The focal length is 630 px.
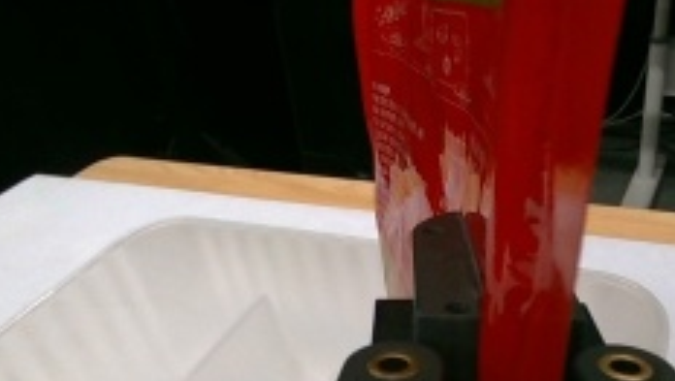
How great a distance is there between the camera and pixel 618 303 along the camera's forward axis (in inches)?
8.06

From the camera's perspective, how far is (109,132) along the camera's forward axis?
1350mm

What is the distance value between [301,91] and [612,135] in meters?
0.909

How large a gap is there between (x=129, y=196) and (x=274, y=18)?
2.906 feet

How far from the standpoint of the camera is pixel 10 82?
1187mm

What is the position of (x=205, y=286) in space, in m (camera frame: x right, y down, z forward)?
(-0.063, 0.047, 0.312)

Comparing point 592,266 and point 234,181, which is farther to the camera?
point 234,181

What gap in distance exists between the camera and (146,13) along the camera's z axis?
1.349 m

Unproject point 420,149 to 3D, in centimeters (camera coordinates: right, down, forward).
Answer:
(1.8, -0.8, 13.4)

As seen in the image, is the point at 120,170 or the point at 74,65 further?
the point at 74,65

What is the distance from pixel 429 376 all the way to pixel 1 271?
48.4 cm

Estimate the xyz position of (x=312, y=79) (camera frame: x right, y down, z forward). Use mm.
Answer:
(-47, -239, 1423)

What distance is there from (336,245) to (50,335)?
120mm

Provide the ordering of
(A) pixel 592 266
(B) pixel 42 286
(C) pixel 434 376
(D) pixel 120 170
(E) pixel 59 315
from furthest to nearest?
(D) pixel 120 170
(B) pixel 42 286
(A) pixel 592 266
(E) pixel 59 315
(C) pixel 434 376

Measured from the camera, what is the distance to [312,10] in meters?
1.328

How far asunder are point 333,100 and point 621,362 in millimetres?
1384

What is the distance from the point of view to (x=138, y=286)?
0.981ft

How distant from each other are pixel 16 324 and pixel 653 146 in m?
1.537

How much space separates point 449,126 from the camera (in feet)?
0.334

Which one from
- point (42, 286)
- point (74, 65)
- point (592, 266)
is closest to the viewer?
point (592, 266)

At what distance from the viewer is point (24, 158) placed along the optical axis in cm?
122.7

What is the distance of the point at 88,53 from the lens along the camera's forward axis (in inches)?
50.74

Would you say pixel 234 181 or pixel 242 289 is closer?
pixel 242 289
